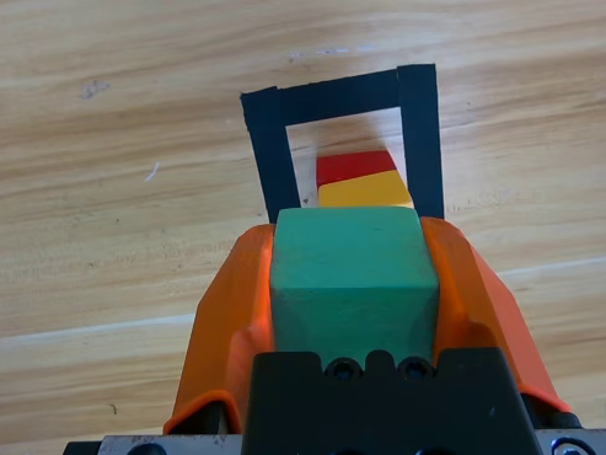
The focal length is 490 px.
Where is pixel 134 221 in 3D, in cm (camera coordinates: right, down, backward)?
(-9.9, -0.3, -28.7)

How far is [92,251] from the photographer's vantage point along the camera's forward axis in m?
0.297

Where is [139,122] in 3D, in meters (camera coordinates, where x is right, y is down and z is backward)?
(-0.089, -0.057, -0.262)

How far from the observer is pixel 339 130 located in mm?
261

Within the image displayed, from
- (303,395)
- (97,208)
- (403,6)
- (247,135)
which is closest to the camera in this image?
(303,395)

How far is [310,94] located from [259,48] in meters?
0.034

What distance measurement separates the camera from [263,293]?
0.110m

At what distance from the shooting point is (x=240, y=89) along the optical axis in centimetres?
25.3

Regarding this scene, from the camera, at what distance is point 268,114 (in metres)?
0.258

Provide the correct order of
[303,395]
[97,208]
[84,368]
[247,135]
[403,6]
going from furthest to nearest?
[84,368], [97,208], [247,135], [403,6], [303,395]

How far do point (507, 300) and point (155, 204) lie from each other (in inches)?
8.76

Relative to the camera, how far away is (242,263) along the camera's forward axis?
0.389ft

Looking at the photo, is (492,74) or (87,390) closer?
(492,74)

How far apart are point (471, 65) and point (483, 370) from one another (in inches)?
8.15

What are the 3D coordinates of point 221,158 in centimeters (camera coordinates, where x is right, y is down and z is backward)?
(-4.5, -3.9, -26.9)

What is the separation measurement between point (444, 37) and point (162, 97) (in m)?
0.149

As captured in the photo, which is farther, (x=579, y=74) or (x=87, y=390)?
(x=87, y=390)

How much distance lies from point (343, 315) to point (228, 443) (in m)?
0.047

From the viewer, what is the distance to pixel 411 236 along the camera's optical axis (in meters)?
0.128

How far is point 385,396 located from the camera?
0.073 m

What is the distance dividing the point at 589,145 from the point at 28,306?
352 mm

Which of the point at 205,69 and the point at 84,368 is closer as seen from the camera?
the point at 205,69

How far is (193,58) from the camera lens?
24.7cm
